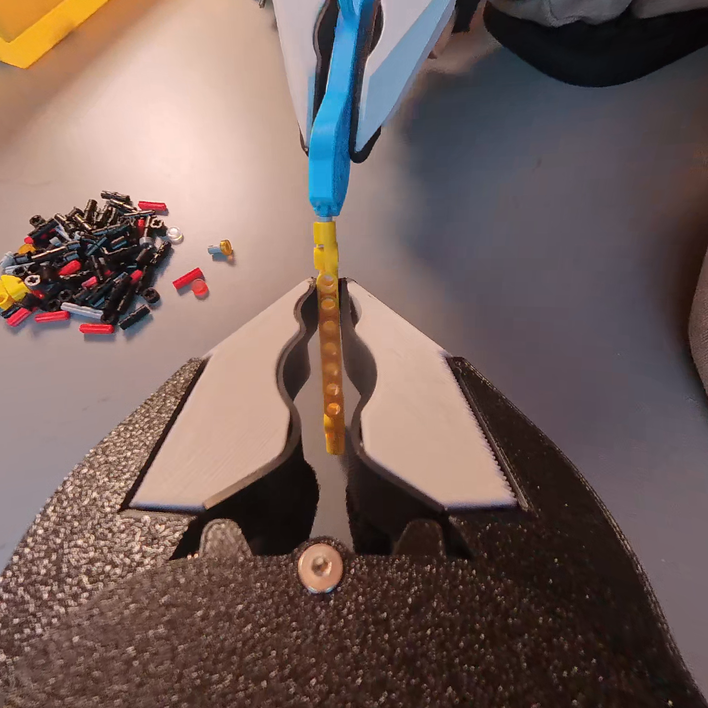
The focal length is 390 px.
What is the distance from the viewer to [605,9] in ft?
0.755

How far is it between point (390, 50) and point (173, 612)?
0.519 feet

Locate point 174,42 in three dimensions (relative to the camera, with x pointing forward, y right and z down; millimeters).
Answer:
(267, -137, -238)

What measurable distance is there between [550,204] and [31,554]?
0.830 ft

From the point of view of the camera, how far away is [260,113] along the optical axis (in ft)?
0.796

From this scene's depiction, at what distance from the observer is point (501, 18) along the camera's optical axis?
0.259m

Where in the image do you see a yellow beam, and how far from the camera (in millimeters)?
[330, 357], 138 millimeters

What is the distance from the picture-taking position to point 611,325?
0.194m

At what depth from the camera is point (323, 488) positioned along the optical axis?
16.7 cm

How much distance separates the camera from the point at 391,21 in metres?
0.123

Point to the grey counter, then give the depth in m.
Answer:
(519, 237), 0.211 m

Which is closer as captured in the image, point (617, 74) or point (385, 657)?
point (385, 657)

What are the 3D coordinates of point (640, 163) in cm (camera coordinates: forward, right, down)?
(22.8, 16.7, -11.3)

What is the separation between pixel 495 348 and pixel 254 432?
0.470 feet

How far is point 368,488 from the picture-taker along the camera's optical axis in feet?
0.245

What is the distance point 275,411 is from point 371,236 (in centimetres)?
15.3

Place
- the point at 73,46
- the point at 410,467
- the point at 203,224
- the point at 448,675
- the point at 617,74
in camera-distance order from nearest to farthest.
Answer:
the point at 448,675 < the point at 410,467 < the point at 203,224 < the point at 617,74 < the point at 73,46

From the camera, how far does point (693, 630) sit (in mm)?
154

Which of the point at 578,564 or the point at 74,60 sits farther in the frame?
the point at 74,60
